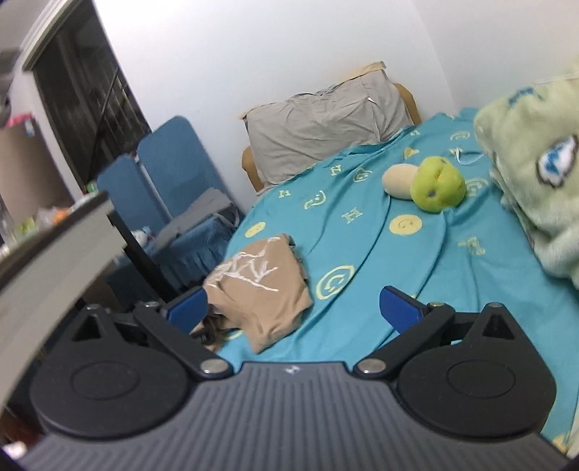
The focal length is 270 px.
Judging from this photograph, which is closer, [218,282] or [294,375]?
[294,375]

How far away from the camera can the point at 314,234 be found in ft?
2.048

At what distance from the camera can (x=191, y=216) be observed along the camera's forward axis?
123.1 cm

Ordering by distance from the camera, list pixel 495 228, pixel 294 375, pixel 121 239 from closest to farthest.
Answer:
pixel 294 375
pixel 495 228
pixel 121 239

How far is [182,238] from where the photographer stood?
1074 millimetres

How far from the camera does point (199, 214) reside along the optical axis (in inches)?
46.98

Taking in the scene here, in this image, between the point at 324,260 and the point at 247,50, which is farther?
the point at 247,50

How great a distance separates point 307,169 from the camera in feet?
3.348

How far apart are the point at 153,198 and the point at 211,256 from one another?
62.7cm

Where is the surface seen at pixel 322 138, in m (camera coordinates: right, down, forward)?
(0.114, -0.346, 1.029)

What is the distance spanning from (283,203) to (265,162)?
32.1cm

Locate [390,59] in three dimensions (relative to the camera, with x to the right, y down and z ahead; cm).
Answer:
(46.1, -79.3, 105.4)

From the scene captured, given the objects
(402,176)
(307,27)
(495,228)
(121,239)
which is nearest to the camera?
(495,228)

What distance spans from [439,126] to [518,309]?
83.6cm

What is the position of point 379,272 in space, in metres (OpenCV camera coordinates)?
(0.139, 0.076, 0.418)

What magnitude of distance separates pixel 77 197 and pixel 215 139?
1.298 meters

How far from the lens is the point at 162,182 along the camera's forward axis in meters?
1.370

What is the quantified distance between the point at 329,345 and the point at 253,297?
0.564 ft

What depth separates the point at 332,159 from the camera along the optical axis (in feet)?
3.289

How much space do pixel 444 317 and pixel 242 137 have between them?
4.408ft

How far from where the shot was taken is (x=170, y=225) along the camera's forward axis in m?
1.269

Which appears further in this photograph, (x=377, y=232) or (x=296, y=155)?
(x=296, y=155)

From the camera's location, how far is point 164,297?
901 millimetres
